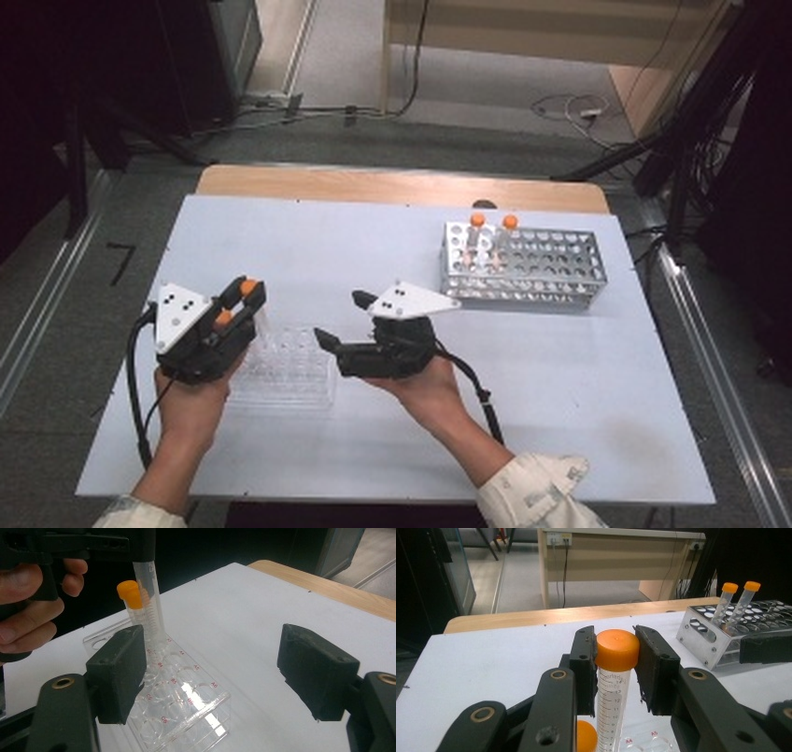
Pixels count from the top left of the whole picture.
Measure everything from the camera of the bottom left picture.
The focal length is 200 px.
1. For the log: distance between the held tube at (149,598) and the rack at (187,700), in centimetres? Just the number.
8.8
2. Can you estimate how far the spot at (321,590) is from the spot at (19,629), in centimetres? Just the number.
47.7
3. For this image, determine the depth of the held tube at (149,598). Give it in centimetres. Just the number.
16.8
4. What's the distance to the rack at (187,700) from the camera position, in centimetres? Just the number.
16.0
